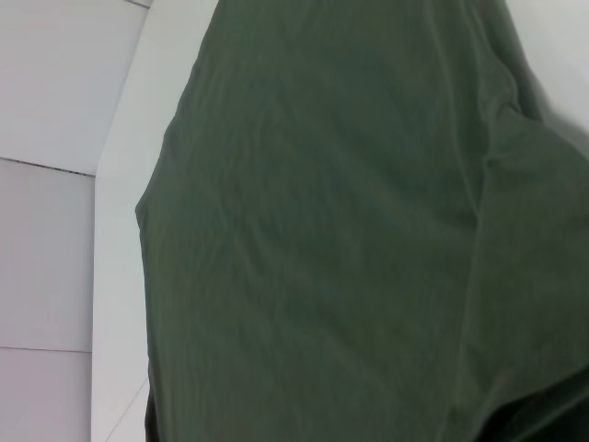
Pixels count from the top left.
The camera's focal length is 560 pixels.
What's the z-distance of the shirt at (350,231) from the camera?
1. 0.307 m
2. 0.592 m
1.

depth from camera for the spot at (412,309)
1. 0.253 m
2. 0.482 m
1.

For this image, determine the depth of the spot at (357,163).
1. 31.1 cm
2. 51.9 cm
1.

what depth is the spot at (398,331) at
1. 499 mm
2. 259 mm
2.

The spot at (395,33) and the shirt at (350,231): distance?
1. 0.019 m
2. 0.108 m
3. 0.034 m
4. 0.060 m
2.

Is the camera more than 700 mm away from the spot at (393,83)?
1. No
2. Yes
1.

